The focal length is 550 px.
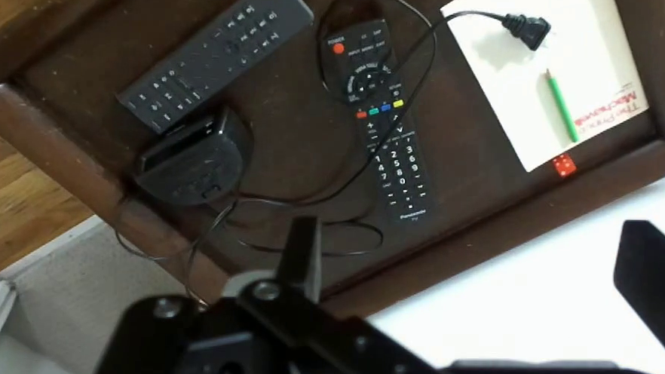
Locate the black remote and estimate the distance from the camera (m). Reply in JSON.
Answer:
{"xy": [396, 160], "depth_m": 0.490}

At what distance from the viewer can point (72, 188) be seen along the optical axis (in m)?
0.490

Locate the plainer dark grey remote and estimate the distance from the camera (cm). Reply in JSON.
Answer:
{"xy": [218, 53], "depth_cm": 42.7}

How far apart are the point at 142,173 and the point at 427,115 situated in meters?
0.250

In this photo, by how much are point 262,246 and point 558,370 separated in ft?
1.649

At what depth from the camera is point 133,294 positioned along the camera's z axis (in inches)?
62.53

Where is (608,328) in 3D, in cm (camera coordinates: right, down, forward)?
(25.7, 13.2, 50.8)

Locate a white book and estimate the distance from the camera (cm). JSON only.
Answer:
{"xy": [580, 31], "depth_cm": 44.5}

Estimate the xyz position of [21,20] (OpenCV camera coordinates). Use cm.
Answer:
(-22.0, -11.8, 40.3)

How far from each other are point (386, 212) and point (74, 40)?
0.299m

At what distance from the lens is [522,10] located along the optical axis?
0.434m

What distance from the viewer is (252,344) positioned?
11.3 cm

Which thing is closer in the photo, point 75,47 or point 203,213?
point 75,47

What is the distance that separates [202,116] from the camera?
473 millimetres

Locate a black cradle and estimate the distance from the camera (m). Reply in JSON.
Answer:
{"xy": [195, 160], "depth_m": 0.461}

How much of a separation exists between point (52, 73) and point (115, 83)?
4.8cm

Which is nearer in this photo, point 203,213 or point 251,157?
point 251,157

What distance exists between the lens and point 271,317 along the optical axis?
0.352ft

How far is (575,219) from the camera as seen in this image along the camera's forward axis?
539 millimetres

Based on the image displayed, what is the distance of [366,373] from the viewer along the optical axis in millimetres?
85

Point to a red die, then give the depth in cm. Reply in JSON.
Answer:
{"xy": [562, 164], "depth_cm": 51.8}

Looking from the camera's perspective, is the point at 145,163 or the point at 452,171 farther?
the point at 452,171
